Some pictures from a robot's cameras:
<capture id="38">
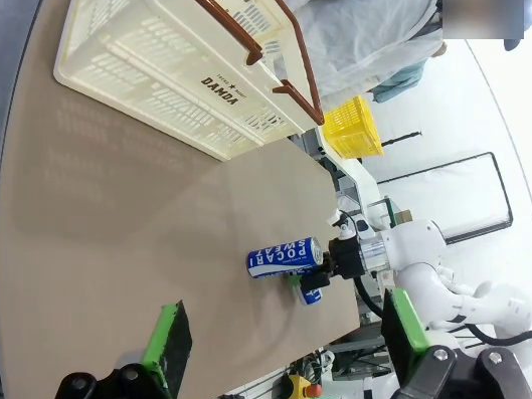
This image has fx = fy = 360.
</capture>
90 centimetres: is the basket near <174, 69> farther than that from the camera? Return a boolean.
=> False
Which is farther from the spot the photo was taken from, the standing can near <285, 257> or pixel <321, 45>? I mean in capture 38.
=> Pixel <321, 45>
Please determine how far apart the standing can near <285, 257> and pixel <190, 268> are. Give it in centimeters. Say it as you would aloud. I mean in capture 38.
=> Eighteen centimetres
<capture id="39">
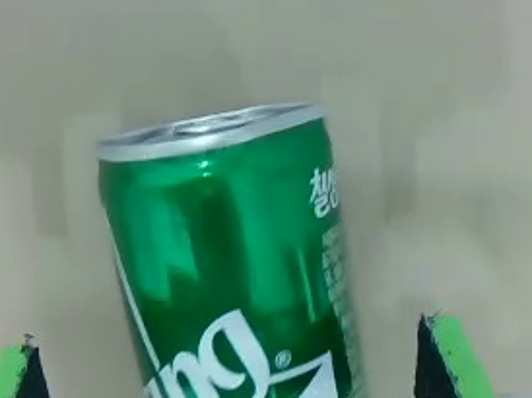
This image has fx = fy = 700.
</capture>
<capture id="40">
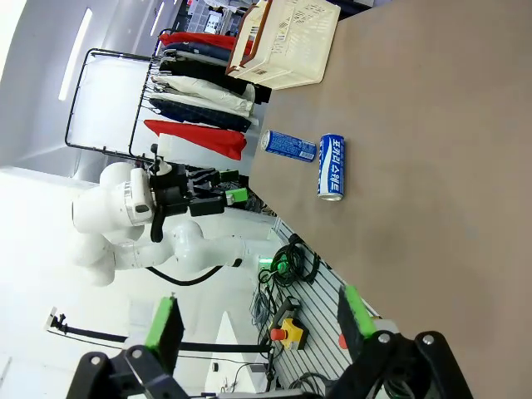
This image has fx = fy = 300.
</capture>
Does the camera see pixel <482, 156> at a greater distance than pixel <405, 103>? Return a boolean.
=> False
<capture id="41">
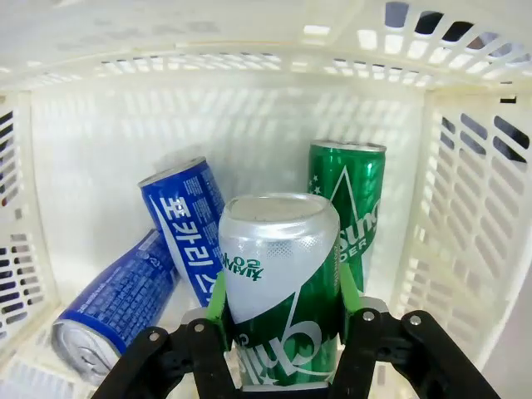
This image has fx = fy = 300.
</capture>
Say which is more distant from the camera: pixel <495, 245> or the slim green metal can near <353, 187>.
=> The slim green metal can near <353, 187>
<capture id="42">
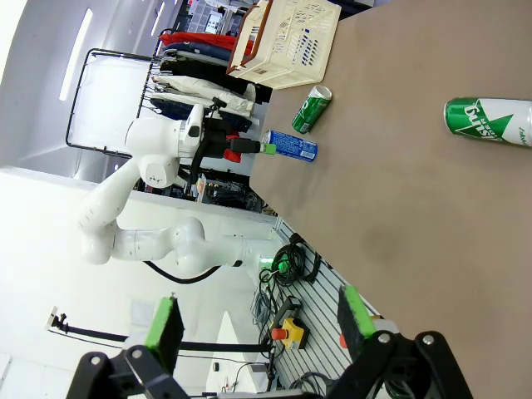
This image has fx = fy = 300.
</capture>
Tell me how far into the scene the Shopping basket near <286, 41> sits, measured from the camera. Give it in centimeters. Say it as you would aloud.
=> Seventy centimetres
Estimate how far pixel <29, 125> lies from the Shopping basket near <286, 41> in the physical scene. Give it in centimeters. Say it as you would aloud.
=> Two hundred sixty-three centimetres
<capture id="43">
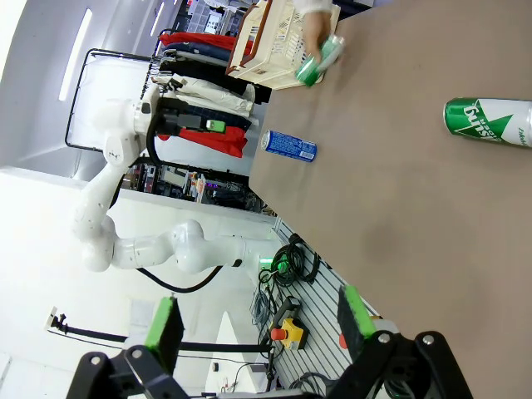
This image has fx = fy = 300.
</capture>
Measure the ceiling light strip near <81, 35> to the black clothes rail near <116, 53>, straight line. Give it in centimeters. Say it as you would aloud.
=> Seventy-nine centimetres
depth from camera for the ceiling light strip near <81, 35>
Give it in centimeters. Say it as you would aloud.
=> Two hundred fifty centimetres
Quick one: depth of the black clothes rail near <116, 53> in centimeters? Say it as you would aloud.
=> Two hundred thirty-four centimetres
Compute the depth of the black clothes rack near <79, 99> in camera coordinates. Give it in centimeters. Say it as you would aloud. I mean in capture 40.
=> Two hundred twenty-nine centimetres
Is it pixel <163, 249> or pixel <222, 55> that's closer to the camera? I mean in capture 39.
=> Pixel <163, 249>
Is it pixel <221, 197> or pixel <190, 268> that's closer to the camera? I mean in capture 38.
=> Pixel <190, 268>
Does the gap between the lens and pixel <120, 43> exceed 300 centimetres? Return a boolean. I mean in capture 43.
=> True
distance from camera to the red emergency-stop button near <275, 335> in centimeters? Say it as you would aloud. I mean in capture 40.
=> Eighty-four centimetres
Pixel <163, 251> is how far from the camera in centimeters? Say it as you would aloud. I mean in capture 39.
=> Thirteen centimetres
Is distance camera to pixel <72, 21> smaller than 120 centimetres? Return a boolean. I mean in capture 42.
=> False
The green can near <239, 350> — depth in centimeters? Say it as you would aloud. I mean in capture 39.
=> Thirteen centimetres
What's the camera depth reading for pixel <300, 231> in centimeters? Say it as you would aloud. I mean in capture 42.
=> Seventy-five centimetres
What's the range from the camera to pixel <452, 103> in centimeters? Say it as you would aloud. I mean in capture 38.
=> Three hundred forty-six centimetres
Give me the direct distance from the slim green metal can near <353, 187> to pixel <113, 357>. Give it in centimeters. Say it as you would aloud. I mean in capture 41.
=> Seventeen centimetres
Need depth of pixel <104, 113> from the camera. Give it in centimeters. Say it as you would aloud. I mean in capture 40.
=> Two hundred forty-two centimetres
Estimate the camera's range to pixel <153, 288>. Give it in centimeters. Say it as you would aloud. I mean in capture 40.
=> Two hundred thirteen centimetres
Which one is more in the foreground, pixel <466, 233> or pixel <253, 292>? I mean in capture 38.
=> Pixel <253, 292>
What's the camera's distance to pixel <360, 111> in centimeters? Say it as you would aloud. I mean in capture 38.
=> One hundred forty-six centimetres
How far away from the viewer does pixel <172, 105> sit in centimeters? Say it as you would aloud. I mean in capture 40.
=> One hundred ninety-eight centimetres
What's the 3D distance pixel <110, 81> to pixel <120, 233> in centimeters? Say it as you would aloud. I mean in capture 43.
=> One hundred forty-eight centimetres
